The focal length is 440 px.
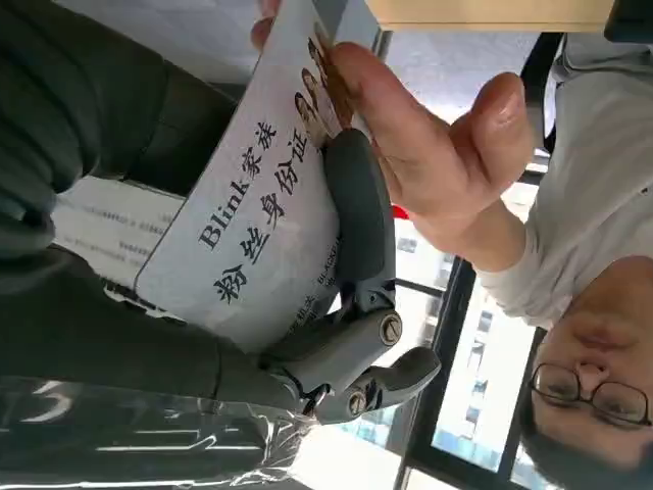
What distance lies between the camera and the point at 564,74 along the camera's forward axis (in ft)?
2.61

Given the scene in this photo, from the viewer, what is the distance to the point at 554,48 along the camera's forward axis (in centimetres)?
81.3

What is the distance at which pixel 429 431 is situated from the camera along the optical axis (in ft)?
9.38

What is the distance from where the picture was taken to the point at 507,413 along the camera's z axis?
8.901 ft

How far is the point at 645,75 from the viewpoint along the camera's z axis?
68.7cm

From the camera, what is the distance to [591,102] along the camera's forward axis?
0.73 meters

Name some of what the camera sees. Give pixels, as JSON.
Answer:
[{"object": "white printed card", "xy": [245, 226]}]
